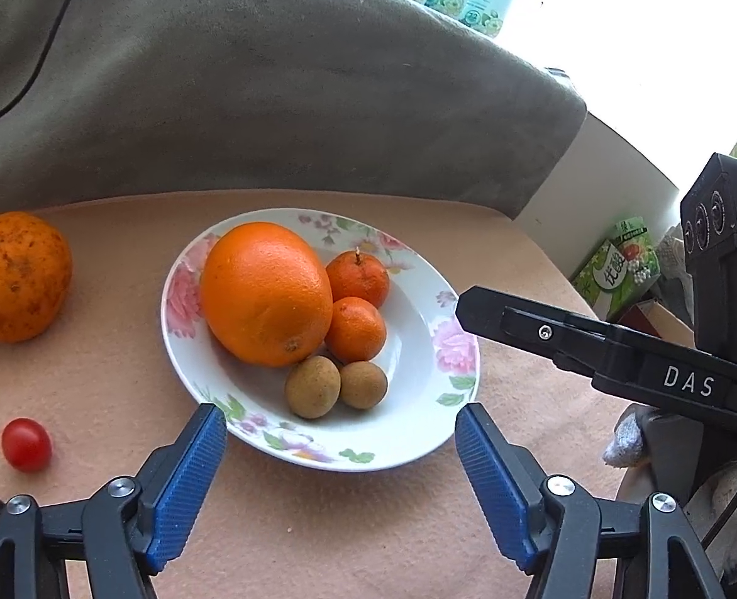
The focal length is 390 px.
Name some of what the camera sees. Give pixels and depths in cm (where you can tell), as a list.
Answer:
- grey blanket (223, 78): 19.3 cm
- peach tablecloth (349, 581): 13.4 cm
- floral plate (412, 436): 17.5 cm
- black cable (0, 114)

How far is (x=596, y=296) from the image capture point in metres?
0.690

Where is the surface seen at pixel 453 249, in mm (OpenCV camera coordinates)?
(78, -46, 347)

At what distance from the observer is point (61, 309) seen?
0.166 meters

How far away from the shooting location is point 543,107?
336 millimetres

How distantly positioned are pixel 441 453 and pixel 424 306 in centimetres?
9.5

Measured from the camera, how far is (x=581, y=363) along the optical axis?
0.111m

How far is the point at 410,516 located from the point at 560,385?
6.86 inches

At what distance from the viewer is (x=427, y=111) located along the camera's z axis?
0.294 meters

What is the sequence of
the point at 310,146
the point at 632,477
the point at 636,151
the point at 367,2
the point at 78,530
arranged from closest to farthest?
1. the point at 78,530
2. the point at 632,477
3. the point at 367,2
4. the point at 310,146
5. the point at 636,151

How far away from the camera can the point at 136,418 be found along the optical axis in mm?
151

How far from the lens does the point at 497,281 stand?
344 mm

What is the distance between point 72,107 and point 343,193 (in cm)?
23.0

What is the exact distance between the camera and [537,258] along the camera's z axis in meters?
0.412

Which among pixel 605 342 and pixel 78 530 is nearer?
pixel 78 530

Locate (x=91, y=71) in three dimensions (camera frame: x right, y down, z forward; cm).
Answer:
(-15.1, -13.0, 14.5)

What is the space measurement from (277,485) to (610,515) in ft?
0.453

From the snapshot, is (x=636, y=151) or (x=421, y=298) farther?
(x=636, y=151)
